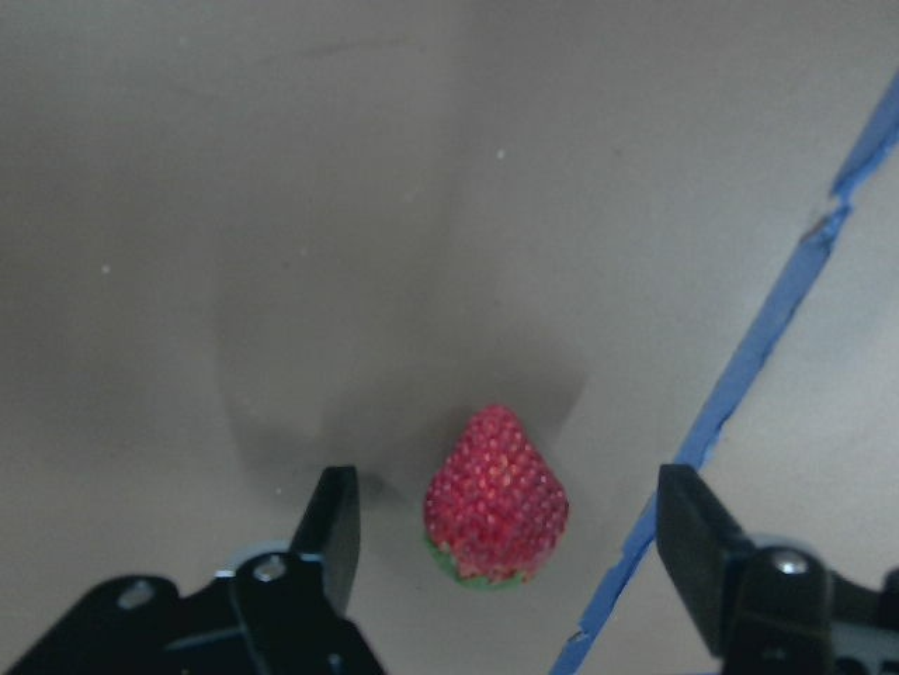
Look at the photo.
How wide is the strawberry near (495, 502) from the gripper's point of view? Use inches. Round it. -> The strawberry near (495, 502): about 1 inch.
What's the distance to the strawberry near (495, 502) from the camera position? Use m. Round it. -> It's 0.14 meters away.
